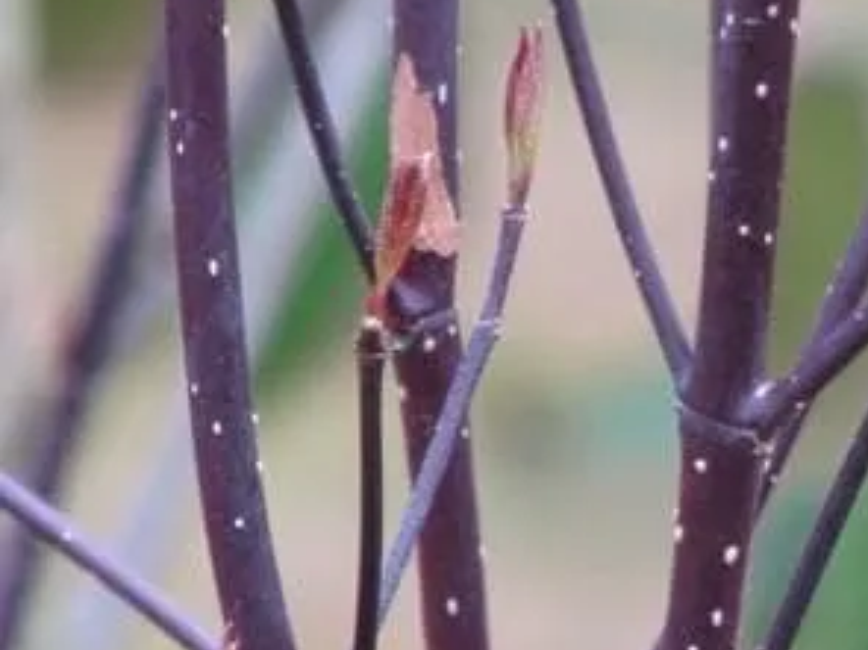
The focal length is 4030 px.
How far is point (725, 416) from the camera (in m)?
0.426
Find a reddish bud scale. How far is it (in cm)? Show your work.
Pixel: (410, 189)
Edge pixels: (381, 316), (407, 57)
Apparent size = √((407 − 381)² + (316 − 57)²) = 260 px
Actual size ≈ 2.6 cm
Depth = focal length × actual size ÷ apparent size = 4030 × 2.6 ÷ 260 = 40.3 cm
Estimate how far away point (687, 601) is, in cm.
43.2
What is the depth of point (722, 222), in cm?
41.9
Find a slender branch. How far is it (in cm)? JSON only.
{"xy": [828, 542], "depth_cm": 45.1}
